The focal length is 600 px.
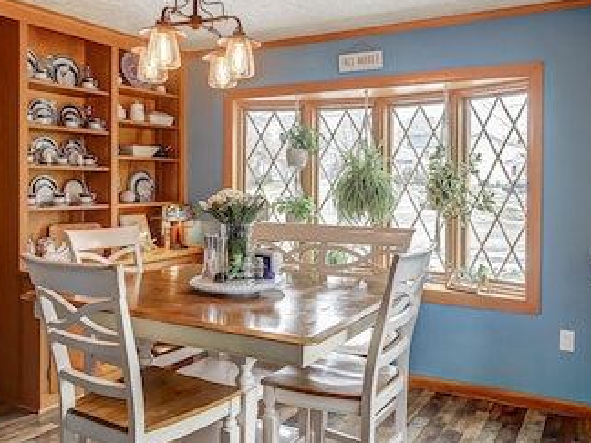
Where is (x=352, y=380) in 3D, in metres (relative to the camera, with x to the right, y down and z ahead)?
(0.21, 0.58, 2.26)

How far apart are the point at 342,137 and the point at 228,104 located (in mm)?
907

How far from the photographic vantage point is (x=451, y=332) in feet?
11.9

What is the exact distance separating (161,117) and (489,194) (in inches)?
95.5

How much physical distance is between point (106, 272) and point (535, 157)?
2458 millimetres

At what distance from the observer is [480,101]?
364 centimetres

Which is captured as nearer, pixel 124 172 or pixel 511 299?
pixel 511 299

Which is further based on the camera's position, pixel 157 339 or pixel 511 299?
pixel 511 299

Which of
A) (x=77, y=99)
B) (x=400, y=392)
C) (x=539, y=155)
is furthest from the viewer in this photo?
(x=77, y=99)

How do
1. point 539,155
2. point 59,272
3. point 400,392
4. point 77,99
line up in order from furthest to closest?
point 77,99
point 539,155
point 400,392
point 59,272

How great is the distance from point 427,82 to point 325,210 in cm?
118

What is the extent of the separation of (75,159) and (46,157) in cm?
21

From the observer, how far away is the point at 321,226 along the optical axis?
3113mm

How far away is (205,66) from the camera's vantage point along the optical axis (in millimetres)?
4505

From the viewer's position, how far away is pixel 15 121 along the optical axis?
343cm

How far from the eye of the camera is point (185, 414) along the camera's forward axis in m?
2.00

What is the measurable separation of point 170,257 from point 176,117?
1.19 meters

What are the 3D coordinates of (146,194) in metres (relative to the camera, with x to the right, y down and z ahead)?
(-1.11, -0.22, 4.57)

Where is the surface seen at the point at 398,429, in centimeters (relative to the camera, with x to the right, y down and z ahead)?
(40, 79, 236)

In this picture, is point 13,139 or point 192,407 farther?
point 13,139

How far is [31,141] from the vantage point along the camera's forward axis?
374cm

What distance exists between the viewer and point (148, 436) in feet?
6.24

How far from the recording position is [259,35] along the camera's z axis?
13.4ft
